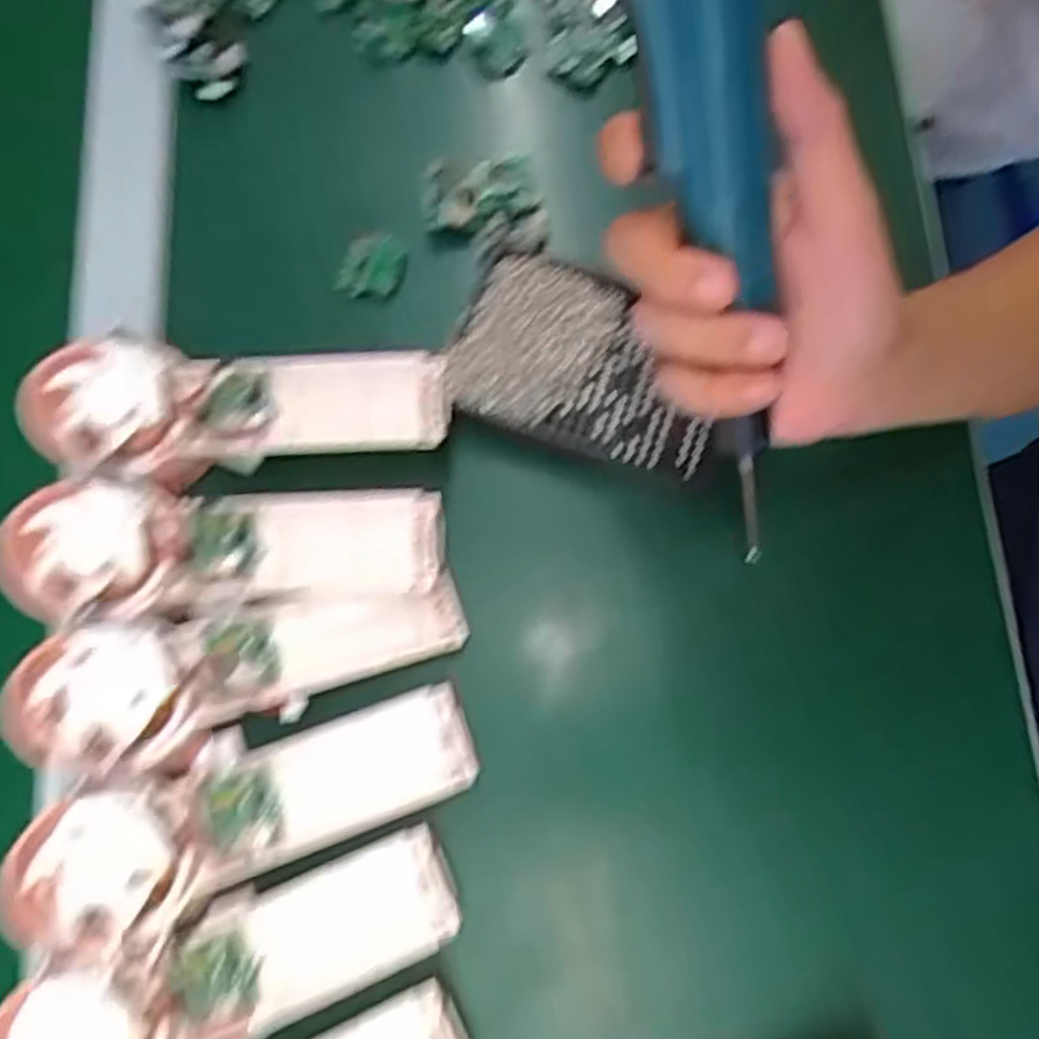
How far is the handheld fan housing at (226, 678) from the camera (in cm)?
36.3
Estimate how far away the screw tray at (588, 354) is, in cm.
41.3
